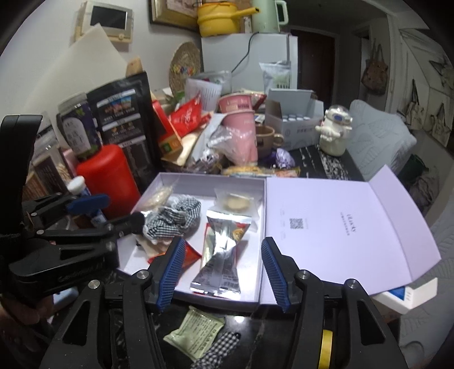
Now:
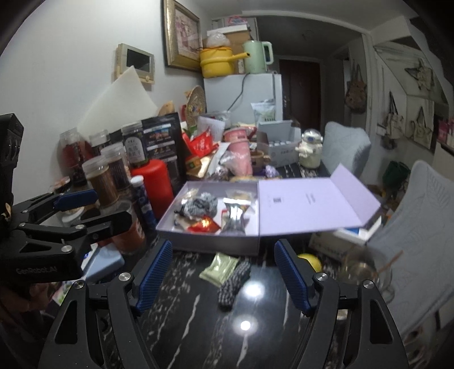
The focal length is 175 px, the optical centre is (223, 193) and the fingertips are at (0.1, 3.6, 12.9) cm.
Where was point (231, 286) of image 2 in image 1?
[208, 367]
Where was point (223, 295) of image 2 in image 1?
out of view
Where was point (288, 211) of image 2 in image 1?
[315, 246]
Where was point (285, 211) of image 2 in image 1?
[310, 246]
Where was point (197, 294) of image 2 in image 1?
[163, 359]
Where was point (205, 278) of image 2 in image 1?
[172, 344]
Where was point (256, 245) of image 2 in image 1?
[252, 306]
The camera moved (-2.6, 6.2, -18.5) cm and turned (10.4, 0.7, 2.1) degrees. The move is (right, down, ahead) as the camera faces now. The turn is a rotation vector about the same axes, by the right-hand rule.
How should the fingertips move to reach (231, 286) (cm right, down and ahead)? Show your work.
Same point in image 1: (208, 367)
Lens distortion: too large to triangulate
Depth ≈ 26.1 cm
Right of the camera ≈ 1.3 cm
Down from the camera ≈ 15.4 cm
Offset = (right, down, depth) - fingertips = (1.3, 15.4, 26.1) - (0.1, 3.6, 12.9) = (1.2, 11.8, 13.2) cm
Between the fingers? no
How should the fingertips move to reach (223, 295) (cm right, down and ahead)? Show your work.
Same point in image 1: out of view, so can't triangulate
Depth ≈ 24.6 cm
Right of the camera ≈ -0.1 cm
Down from the camera ≈ 16.3 cm
Offset = (right, down, depth) - fingertips = (-0.1, 16.3, 24.6) - (0.1, 3.6, 12.9) = (-0.2, 12.7, 11.7) cm
Between the fingers? no
